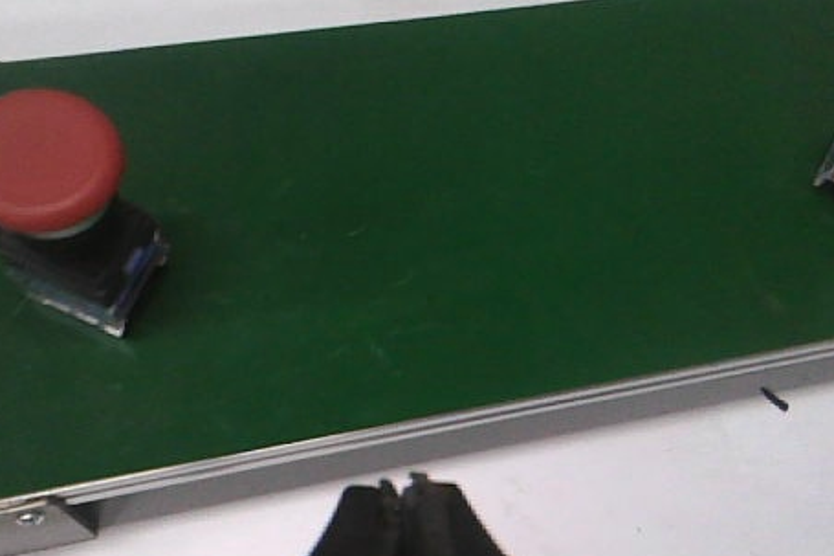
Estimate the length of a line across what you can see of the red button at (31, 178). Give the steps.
True size ≈ 3.6 cm
Edges: (14, 231), (60, 91)
Apparent size = √((60 − 14)² + (231 − 91)²) = 147 px
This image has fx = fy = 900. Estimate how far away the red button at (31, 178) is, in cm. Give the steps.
Depth = focal length × true size ÷ apparent size = 900 × 3.6 ÷ 147 = 22.0 cm
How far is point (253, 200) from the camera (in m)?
0.296
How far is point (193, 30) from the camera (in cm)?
39.5
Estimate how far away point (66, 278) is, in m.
0.248
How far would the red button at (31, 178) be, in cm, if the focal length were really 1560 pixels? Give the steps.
Depth = focal length × true size ÷ apparent size = 1560 × 3.6 ÷ 147 = 38.2 cm
